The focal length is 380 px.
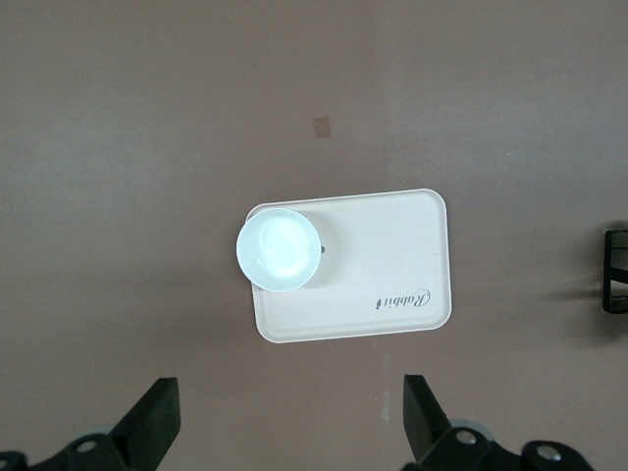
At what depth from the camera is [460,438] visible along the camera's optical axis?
104mm

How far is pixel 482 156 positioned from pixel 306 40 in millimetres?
314

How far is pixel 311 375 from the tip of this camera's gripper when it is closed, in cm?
47.3

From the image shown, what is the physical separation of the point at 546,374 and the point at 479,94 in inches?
17.89

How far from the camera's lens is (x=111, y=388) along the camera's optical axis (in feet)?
2.02

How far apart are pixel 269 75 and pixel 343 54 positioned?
0.375ft

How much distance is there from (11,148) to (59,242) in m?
0.16

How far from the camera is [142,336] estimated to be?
0.61m

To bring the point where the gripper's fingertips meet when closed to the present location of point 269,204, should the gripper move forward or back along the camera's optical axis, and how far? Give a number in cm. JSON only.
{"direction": "forward", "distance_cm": 41.8}

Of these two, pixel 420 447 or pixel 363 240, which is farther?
pixel 363 240

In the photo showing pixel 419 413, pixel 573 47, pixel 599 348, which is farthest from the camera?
pixel 599 348

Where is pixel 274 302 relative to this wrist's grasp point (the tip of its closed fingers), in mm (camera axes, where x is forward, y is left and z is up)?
(434, 57, -37)

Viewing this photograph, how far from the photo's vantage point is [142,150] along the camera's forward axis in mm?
576

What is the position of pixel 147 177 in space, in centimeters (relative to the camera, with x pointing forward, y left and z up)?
(58.0, 26.0, 9.6)

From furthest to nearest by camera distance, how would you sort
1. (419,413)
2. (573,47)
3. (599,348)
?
(599,348), (573,47), (419,413)

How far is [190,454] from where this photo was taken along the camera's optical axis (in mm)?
624

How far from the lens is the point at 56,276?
59.7cm

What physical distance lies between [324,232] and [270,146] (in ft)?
0.50

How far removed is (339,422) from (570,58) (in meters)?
0.66

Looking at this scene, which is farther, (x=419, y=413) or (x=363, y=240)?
(x=363, y=240)

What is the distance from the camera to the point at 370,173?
57.8 cm

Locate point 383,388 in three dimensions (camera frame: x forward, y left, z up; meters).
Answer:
(0.612, -0.107, -0.240)

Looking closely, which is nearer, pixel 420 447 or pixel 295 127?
pixel 420 447

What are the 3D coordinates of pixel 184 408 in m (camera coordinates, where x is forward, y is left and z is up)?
(0.617, 0.216, -0.276)

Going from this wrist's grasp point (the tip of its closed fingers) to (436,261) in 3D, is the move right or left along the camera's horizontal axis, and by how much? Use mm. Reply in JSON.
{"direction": "right", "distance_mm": 195}

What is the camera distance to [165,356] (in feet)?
2.00

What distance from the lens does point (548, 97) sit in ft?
1.85
